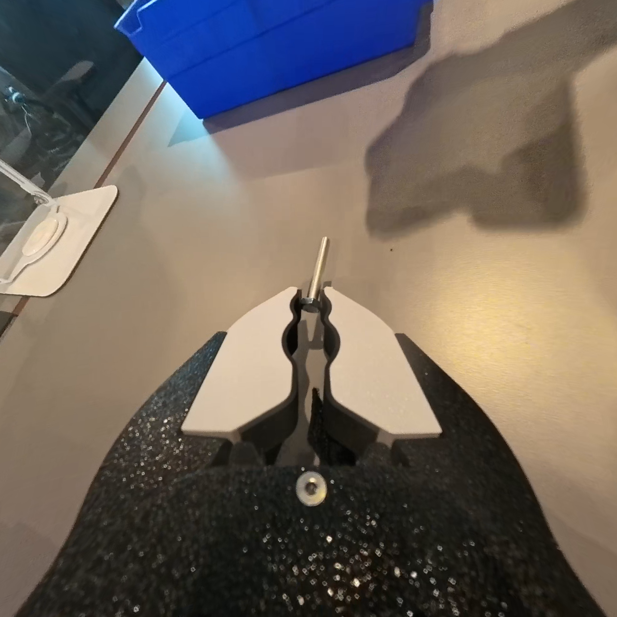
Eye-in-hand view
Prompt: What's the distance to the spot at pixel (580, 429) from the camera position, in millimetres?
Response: 102

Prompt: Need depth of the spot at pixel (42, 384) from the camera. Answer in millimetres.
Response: 240

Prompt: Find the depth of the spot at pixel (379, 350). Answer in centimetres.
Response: 8.8

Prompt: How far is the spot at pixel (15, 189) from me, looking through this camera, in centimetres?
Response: 268.0

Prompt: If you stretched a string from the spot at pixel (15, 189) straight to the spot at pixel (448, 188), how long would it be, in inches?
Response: 164.4

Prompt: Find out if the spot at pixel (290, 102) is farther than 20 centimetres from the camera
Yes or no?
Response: yes

